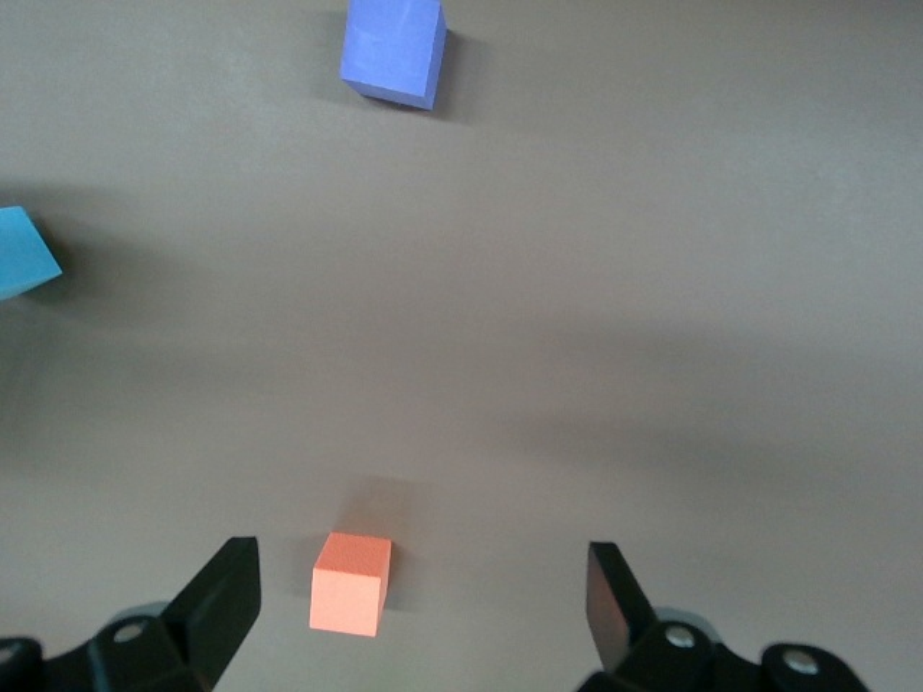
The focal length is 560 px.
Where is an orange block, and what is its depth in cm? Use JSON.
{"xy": [351, 583], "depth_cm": 48.7}
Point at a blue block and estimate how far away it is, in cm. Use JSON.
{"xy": [22, 251], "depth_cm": 44.0}
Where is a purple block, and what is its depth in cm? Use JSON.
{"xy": [394, 49], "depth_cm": 37.4}
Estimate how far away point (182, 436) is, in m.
0.516
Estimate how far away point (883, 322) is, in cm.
47.2
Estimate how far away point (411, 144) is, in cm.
44.6
